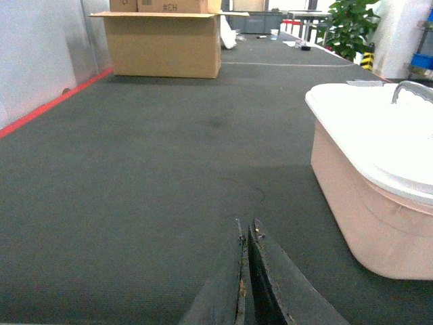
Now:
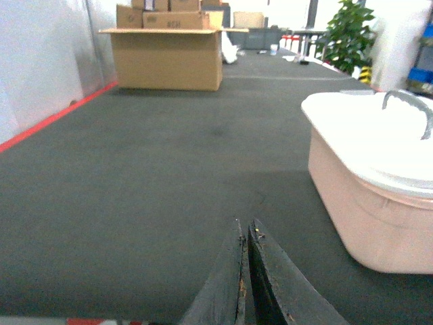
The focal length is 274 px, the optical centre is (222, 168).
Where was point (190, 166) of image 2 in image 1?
[187, 160]
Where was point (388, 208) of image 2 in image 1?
[400, 214]
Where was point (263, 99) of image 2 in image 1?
[263, 87]
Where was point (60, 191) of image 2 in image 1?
[50, 187]
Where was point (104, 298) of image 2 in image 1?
[96, 306]
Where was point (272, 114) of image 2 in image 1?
[273, 104]
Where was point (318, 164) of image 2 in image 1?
[322, 160]
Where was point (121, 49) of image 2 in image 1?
[115, 34]
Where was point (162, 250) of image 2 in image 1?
[157, 253]
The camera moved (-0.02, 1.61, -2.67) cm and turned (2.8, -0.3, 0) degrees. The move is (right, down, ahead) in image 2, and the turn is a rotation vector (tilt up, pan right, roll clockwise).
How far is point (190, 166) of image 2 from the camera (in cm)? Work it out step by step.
Same point in image 1: (187, 160)
Lens distortion: small
With the camera's turn undone = (187, 160) rotated by (-2.8, 0.3, 0) degrees = (188, 173)
Shift in y = 173 - 166 = 7 px, too small to triangulate
Depth: about 61.8 cm
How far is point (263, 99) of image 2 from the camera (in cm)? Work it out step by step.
Same point in image 1: (263, 87)
Lens distortion: small
With the camera's turn undone = (263, 87) rotated by (-2.8, 0.3, 0) degrees = (264, 101)
Shift in y = 101 - 99 = 2 px, too small to triangulate
Depth: about 113.1 cm
